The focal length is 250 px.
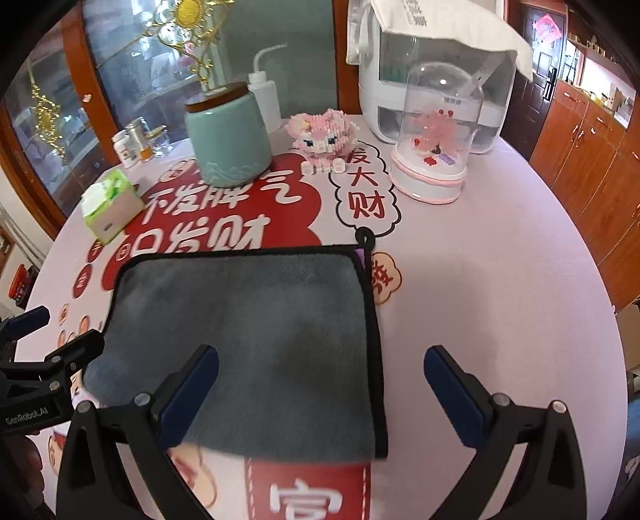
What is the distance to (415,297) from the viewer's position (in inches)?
8.42

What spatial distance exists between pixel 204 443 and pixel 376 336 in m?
0.164

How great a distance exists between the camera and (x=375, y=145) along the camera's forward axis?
364 millimetres

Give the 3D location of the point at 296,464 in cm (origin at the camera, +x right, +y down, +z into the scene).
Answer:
(-1.9, 14.3, 14.4)

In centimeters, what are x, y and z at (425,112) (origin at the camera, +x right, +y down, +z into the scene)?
(11.8, -18.4, 21.3)

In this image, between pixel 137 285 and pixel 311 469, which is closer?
pixel 311 469

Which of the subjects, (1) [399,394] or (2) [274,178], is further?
(2) [274,178]

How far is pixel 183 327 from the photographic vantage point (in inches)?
7.94

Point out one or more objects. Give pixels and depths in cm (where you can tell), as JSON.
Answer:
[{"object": "glass-domed ornament", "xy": [436, 152]}, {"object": "white appliance", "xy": [388, 96], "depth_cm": 27.6}]

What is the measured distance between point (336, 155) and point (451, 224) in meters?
0.178

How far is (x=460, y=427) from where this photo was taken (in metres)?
0.070

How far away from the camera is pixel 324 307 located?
0.669 ft

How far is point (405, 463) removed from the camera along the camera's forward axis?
5.43 inches

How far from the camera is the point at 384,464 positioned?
0.459 feet

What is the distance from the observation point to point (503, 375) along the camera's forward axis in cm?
16.3

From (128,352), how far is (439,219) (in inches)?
14.82

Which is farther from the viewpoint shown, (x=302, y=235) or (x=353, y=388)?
(x=302, y=235)

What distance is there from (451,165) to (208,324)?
32.3 cm
